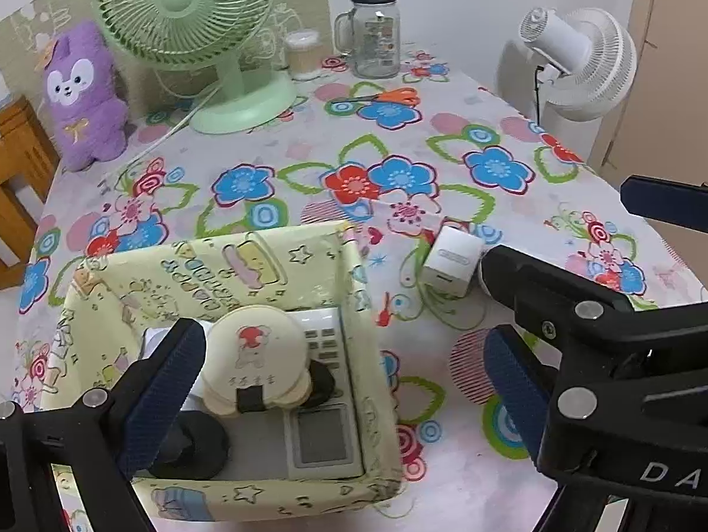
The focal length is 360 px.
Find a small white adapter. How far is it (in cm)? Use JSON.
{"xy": [448, 271], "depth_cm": 26.9}
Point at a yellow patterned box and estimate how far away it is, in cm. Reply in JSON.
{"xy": [309, 266], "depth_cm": 22.9}
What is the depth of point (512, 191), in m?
0.353
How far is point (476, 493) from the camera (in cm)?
17.4
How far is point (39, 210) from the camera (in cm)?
54.6
